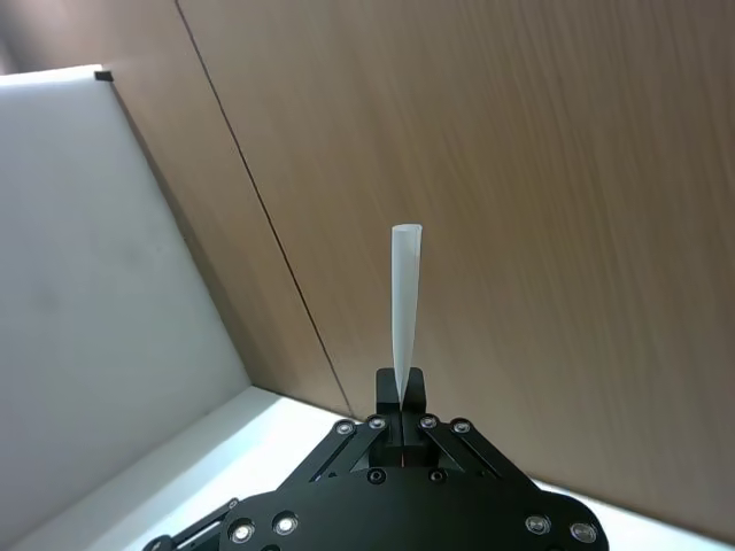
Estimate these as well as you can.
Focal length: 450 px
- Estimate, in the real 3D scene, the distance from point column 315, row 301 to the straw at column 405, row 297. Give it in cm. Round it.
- Roughly 49 centimetres
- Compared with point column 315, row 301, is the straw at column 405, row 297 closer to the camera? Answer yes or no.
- Yes
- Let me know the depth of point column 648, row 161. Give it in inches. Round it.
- Roughly 11 inches
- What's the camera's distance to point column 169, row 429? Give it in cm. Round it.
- Roughly 85 centimetres
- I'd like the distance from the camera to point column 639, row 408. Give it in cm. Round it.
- Roughly 34 centimetres
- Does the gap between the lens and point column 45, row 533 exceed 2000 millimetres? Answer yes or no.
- No
